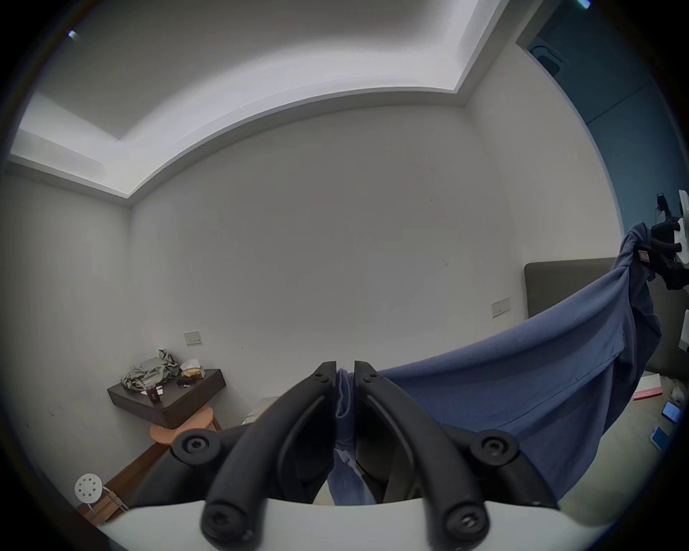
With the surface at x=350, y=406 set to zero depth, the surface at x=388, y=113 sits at 106.6 centimetres.
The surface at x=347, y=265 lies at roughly 116.5 centimetres from the camera.
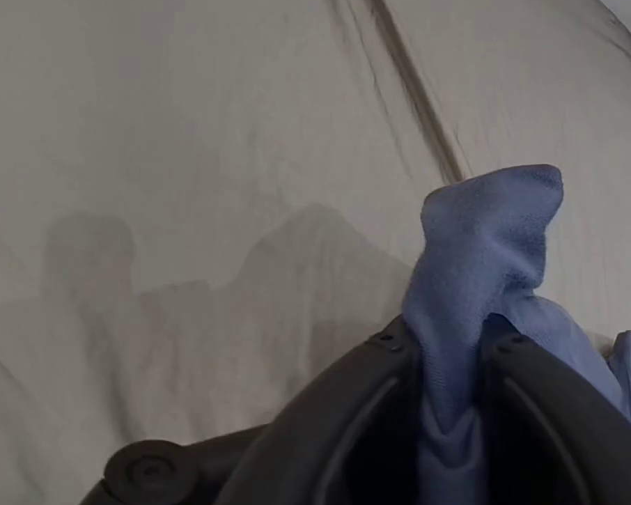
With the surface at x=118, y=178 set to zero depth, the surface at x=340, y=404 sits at -13.7 centimetres.
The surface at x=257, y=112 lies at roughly 26.2 centimetres from the camera.
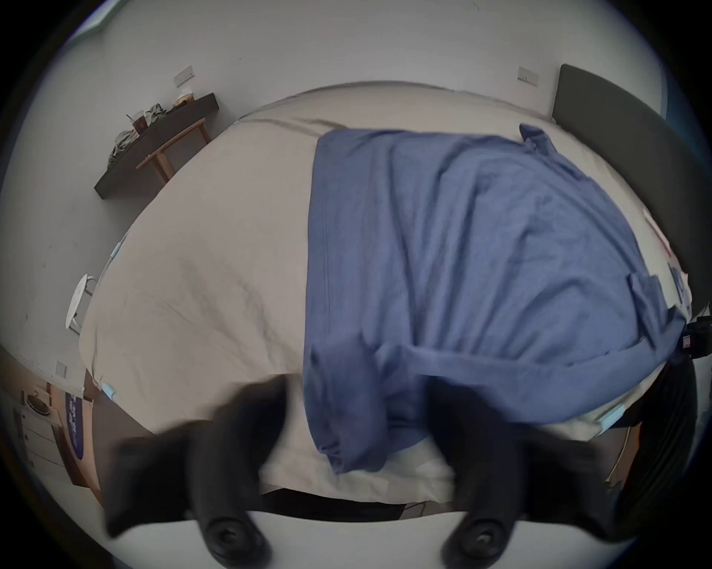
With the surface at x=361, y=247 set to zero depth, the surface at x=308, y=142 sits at 17.7 centimetres.
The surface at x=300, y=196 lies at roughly 25.5 centimetres from the camera.
